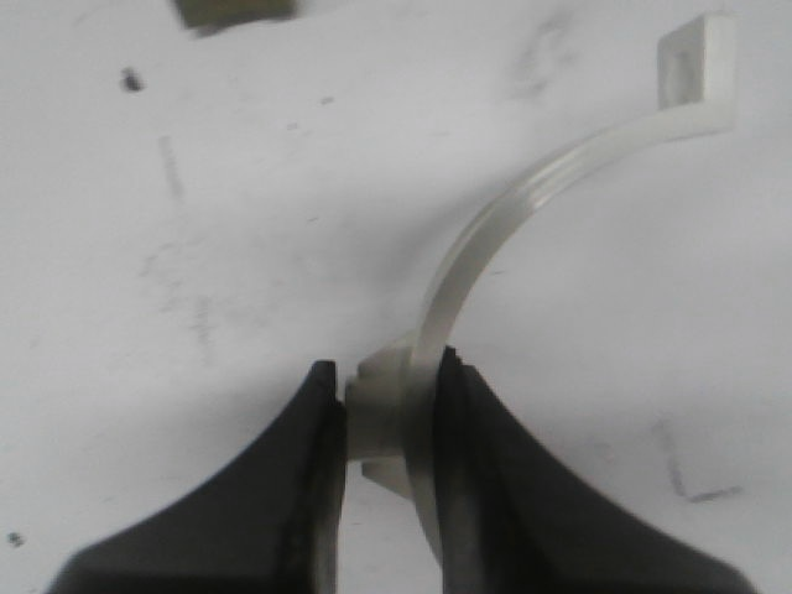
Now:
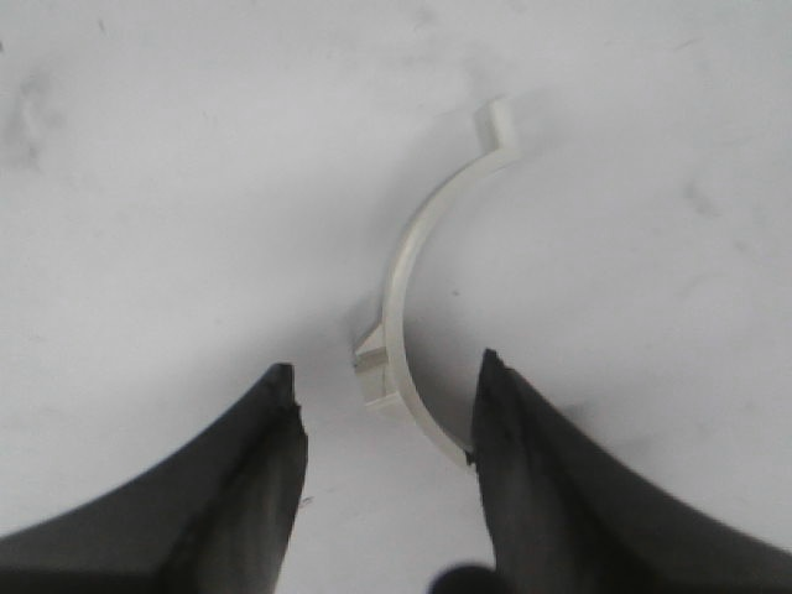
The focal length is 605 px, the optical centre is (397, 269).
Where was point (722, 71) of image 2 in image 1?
out of view
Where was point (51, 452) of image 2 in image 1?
hidden
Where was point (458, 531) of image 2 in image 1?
out of view
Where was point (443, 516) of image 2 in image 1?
out of view
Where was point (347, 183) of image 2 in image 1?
out of view
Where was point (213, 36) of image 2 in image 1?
out of view
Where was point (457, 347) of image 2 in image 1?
out of view
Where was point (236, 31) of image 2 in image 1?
out of view
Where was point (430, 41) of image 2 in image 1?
out of view
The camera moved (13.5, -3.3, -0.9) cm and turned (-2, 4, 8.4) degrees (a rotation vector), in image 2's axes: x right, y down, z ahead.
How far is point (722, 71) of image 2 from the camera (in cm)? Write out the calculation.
Same point in image 1: out of view, so can't triangulate
Depth by eye ≈ 21.9 cm
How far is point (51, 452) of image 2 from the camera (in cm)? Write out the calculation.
Same point in image 1: hidden, so can't triangulate
Depth by eye ≈ 20.6 cm
